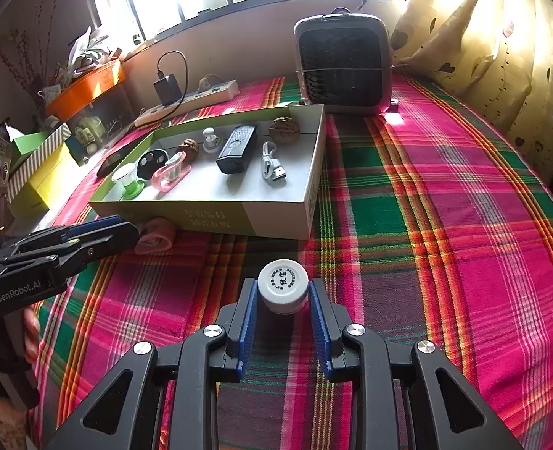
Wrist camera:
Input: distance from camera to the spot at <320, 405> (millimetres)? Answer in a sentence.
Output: The spot at <320, 405> appears at a camera distance of 89 mm.
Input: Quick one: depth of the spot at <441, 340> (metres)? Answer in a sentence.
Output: Looking through the camera, the spot at <441, 340> is about 0.093 m away.
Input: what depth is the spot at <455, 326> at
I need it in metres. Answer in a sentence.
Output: The depth of the spot at <455, 326> is 0.094 m.
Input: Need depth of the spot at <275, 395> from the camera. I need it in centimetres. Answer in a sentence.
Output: The distance between the lens and the spot at <275, 395> is 9.7 cm.
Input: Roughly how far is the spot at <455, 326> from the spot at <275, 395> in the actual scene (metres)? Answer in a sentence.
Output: The estimated distance from the spot at <275, 395> to the spot at <455, 326> is 0.106 m.
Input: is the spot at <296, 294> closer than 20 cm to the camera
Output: Yes
